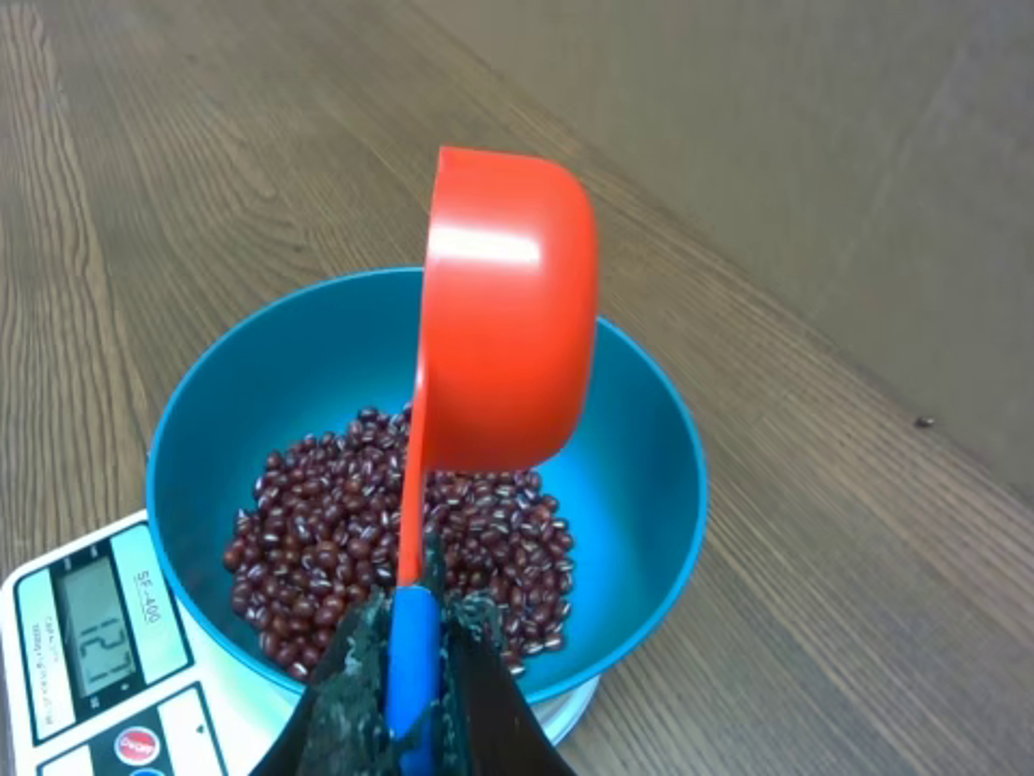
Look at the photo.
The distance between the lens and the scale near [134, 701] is 24.0 cm.
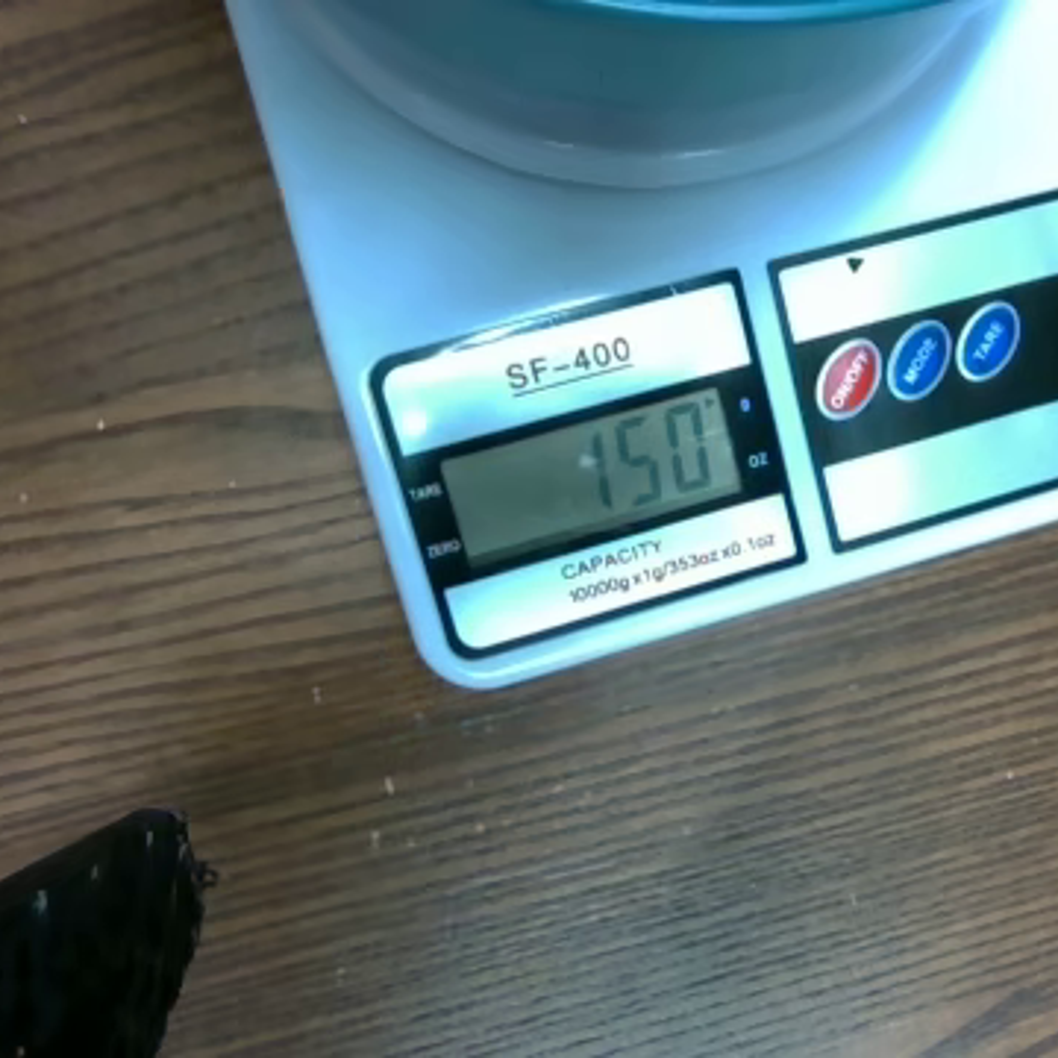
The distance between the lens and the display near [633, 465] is 17.6 cm.
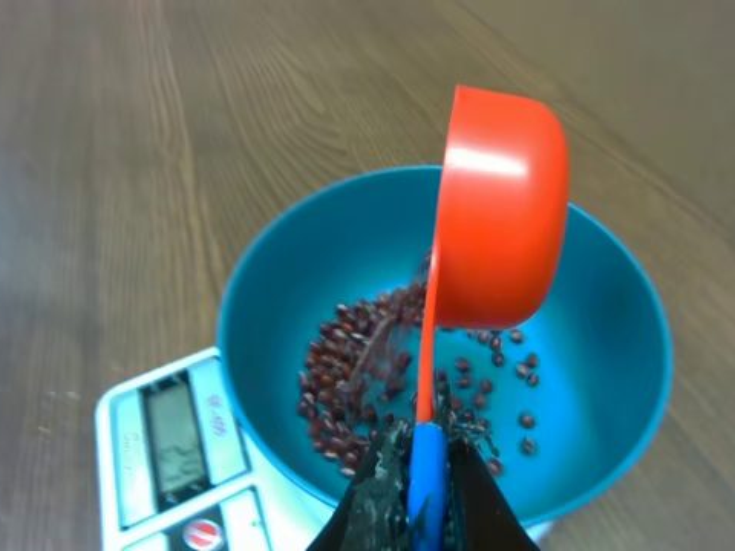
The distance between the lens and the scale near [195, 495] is 21.4 cm.
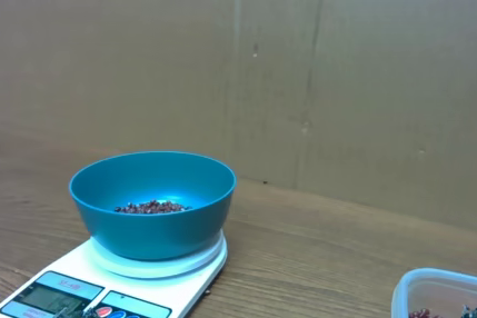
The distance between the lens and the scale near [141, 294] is 34.1 cm.
